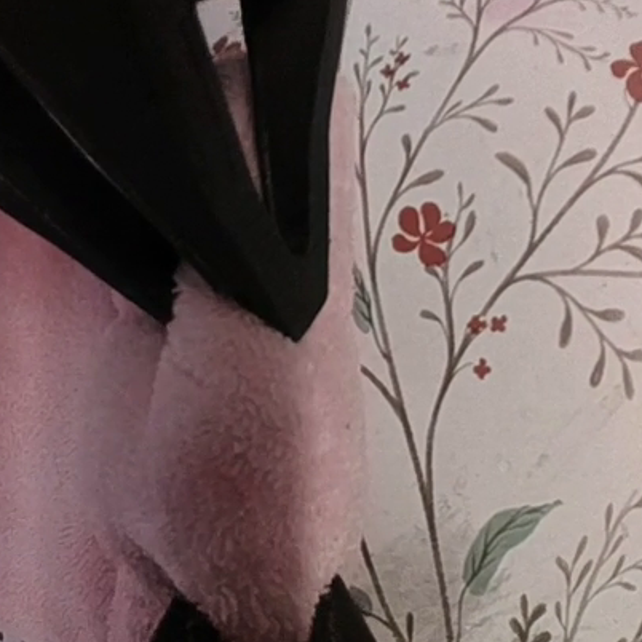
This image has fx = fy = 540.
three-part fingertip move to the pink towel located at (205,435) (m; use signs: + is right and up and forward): [-0.009, 0.037, 0.002]
